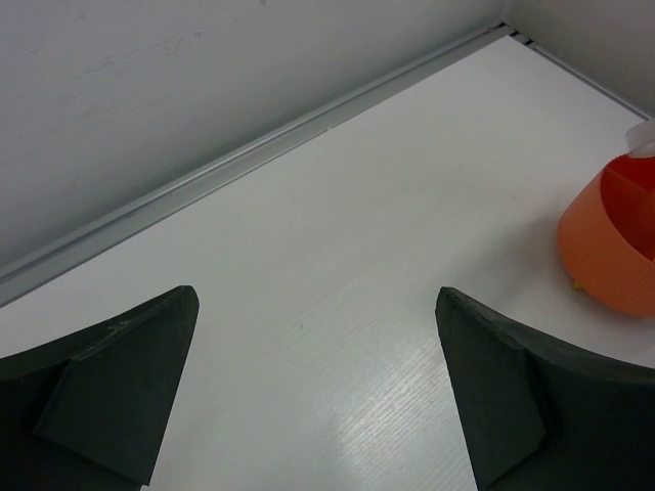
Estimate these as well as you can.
hand lateral shift for the round orange tub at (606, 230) (cm; count right as positive) ... 24.5
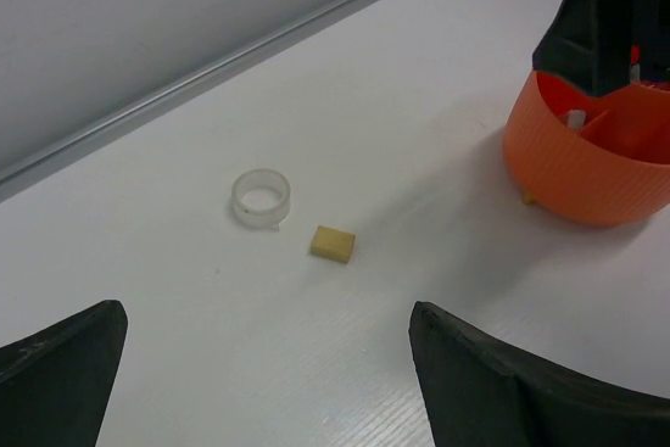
hand lateral shift for the orange tub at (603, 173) (cm; positive means right) ... 23.5
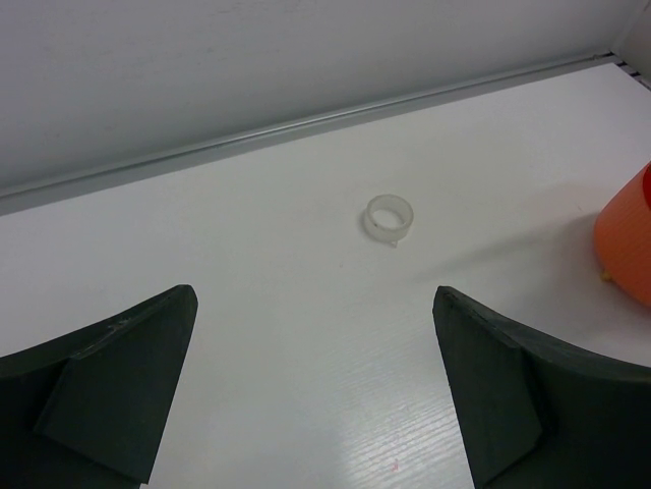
hand lateral shift for the orange tub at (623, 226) (cm; use signs: + is right) ... 28.4
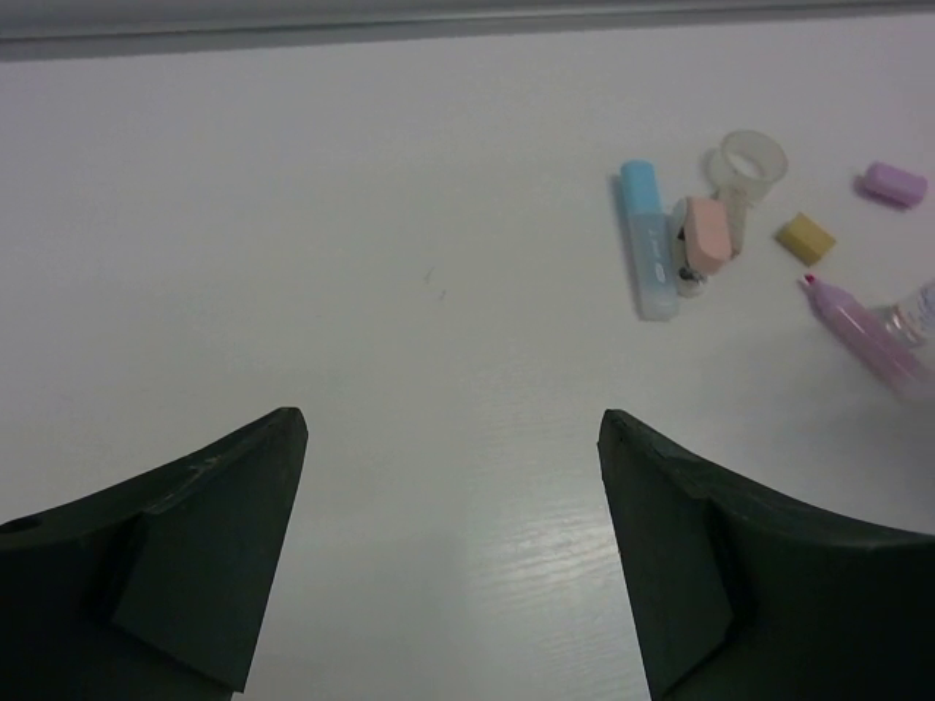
hand lateral shift for the lilac cap (cm; count right as positive) ... 32.0
